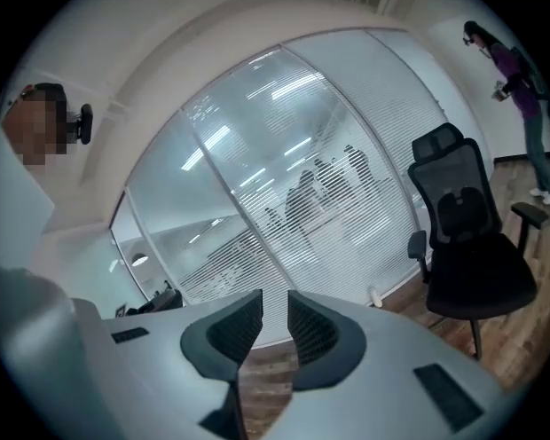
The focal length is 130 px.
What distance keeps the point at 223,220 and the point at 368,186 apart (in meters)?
1.027

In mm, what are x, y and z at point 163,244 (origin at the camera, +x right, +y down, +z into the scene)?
(-1029, 222, 1011)

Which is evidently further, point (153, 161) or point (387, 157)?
point (153, 161)

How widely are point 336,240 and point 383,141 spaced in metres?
0.778

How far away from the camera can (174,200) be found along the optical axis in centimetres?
94.3

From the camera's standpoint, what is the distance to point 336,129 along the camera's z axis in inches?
29.63

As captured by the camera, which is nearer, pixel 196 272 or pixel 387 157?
pixel 387 157

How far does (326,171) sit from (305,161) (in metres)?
0.150

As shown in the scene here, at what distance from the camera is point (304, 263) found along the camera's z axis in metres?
0.890

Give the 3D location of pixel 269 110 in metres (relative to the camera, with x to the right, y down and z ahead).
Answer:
(-0.038, -0.767, 0.786)

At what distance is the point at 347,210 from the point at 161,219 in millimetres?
1492

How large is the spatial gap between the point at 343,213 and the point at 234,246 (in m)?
0.784

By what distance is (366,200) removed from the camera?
78.9cm

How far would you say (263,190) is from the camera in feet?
2.837

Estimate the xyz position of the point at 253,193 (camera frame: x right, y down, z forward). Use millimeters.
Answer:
(-144, -175, 874)

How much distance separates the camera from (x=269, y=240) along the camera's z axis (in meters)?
0.899

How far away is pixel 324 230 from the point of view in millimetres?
850

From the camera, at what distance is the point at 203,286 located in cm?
101.2

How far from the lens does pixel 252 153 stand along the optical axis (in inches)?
33.13

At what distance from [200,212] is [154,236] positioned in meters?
0.629
